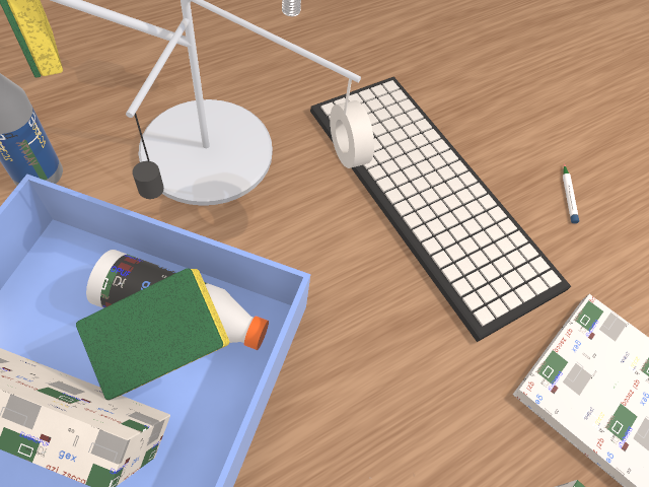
[INFO] distance from camera to the cap at [148, 180]: 50 centimetres
[INFO] est. distance the keyboard at [448, 214] to the sponge at [152, 333]: 35 centimetres
[INFO] the sponge at [152, 333] distance from lens: 48 centimetres
